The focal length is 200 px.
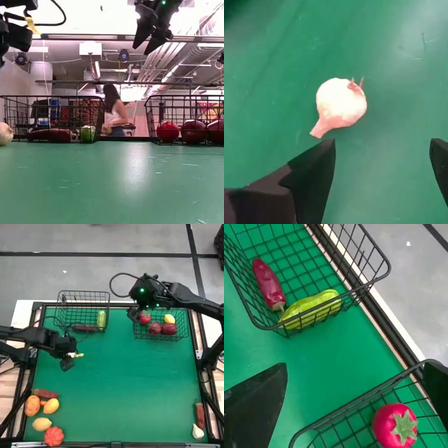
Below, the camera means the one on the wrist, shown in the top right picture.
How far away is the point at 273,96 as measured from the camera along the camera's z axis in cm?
21.5

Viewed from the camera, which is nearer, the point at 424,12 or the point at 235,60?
the point at 424,12

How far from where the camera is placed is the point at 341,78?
203 mm

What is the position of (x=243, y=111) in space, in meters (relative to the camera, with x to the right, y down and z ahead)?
(-0.092, -0.001, 0.221)

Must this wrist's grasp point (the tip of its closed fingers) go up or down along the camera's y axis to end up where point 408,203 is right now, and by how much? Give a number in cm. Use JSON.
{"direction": "down", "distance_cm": 8.1}

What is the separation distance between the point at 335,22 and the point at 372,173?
159 millimetres

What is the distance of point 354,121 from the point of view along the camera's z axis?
6.70 inches

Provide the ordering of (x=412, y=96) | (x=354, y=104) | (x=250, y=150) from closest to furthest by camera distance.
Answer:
1. (x=354, y=104)
2. (x=412, y=96)
3. (x=250, y=150)

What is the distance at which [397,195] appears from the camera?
21.2cm

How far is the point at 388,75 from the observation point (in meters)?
0.196

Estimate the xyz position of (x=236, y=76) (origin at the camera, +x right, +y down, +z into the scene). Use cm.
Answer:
(-9.7, -3.5, 21.7)

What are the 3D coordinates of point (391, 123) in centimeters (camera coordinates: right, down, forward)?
(5.8, 1.2, 20.2)

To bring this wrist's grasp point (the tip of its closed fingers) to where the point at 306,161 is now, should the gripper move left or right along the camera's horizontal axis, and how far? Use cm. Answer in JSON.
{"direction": "left", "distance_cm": 3.8}

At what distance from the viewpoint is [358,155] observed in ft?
0.692

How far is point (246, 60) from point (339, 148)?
0.128m

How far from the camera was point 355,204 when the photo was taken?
219 mm

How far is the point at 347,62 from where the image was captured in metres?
0.200

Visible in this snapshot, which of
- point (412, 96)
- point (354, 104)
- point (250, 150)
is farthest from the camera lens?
point (250, 150)

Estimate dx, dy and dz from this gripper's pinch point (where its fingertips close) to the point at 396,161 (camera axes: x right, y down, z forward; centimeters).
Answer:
(3.7, 3.3, 10.1)

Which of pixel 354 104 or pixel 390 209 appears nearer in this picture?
pixel 354 104

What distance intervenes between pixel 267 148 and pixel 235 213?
0.629 ft

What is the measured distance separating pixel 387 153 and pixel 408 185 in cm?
4.4

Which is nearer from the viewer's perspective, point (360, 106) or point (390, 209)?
point (360, 106)

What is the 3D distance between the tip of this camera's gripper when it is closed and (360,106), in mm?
63

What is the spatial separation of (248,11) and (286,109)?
0.099 meters

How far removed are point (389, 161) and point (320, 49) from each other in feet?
0.438

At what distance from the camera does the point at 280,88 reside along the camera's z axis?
0.213m
